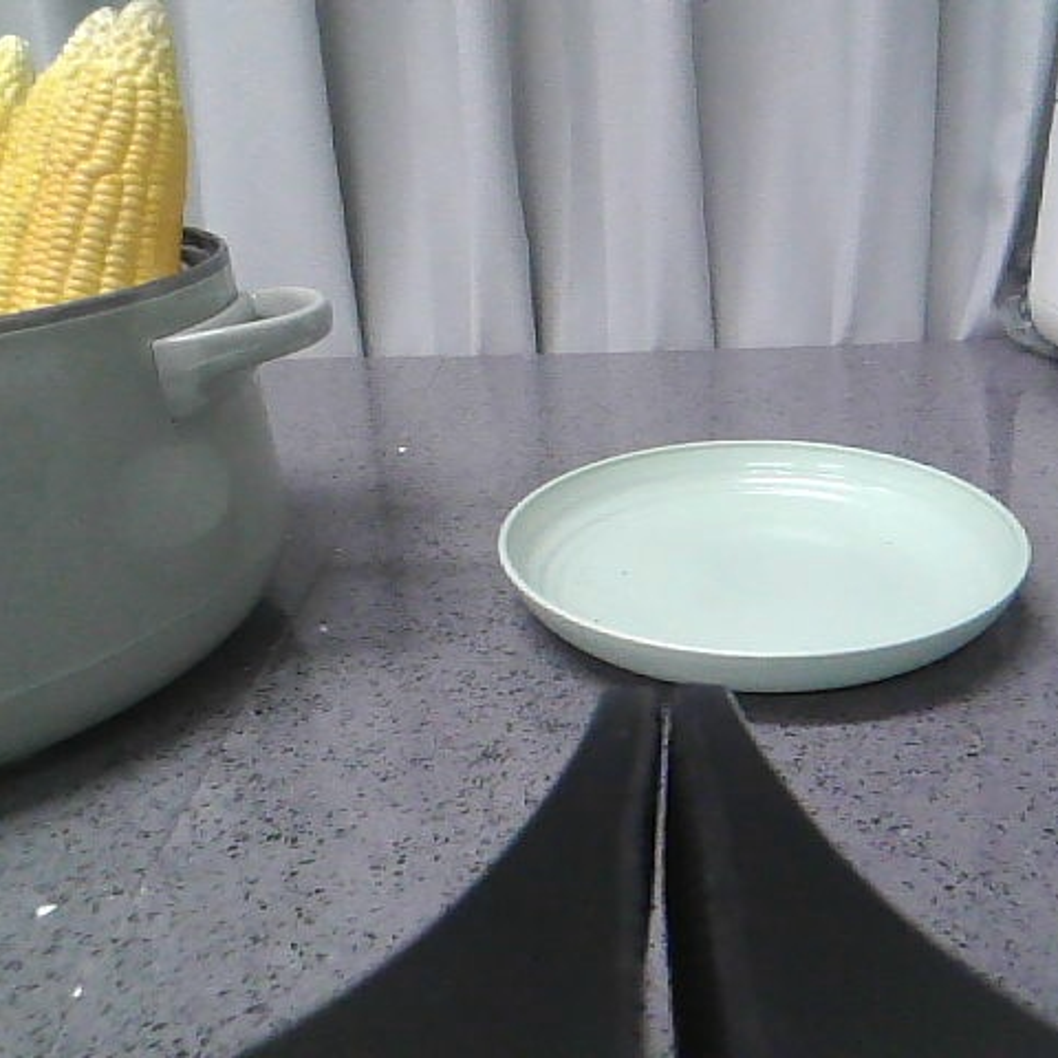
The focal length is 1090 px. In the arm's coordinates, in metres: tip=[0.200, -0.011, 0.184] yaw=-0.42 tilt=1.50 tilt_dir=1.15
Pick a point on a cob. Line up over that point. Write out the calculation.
Cob: pixel (82, 219)
Going straight down, the gripper lands: below the image
Gap right in the image ~ -0.186 m
Gap up in the image ~ 0.270 m
Image right, in the arm's axes = (cos(yaw), sin(yaw)) = (cos(-0.42), sin(-0.42)) = (0.913, -0.408)
Image up, in the arm's axes = (-sin(yaw), cos(yaw)) = (0.408, 0.913)
Move = gap right * image right + gap up * image up = -0.186 * (0.913, -0.408) + 0.270 * (0.408, 0.913) = (-0.060, 0.322) m
Target = tip + move = (0.200, -0.011) + (-0.060, 0.322) = (0.140, 0.311) m
Distance to move = sqrt((-0.060)**2 + 0.322**2) = 0.328 m
Already lined up (within 0.02 m)? 0.328 >= 0.02, so no
